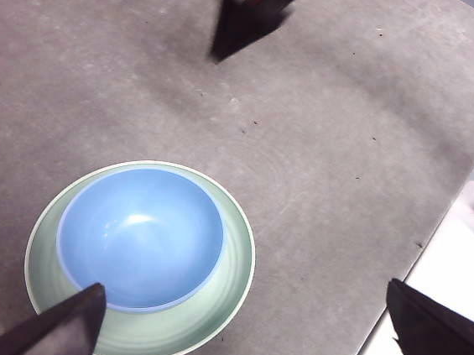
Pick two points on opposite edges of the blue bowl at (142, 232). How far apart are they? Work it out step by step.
True size ≈ 13.2 cm
Opposite edges: (73, 198), (208, 277)
Size in the image = √((208 - 73)² + (277 - 198)²) = 156 px
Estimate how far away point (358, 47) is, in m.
0.64
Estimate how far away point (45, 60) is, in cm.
48.8
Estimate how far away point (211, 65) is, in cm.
54.4
